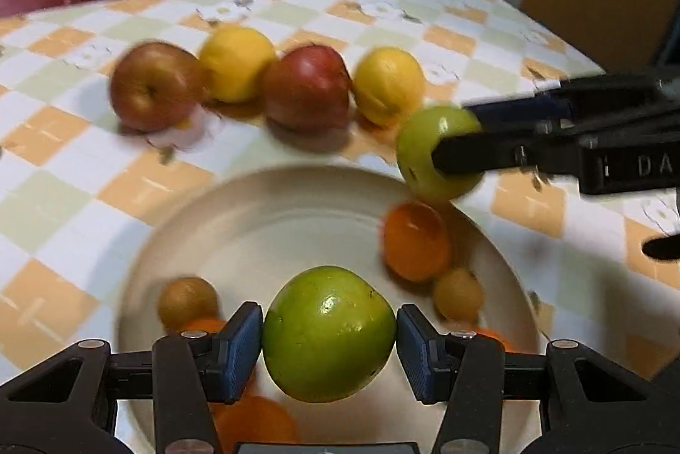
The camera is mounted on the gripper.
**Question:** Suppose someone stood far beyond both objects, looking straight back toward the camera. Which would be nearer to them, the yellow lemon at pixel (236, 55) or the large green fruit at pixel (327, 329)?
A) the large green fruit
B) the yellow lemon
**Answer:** B) the yellow lemon

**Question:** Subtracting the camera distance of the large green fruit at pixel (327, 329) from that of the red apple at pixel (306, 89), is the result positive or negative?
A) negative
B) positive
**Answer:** B) positive

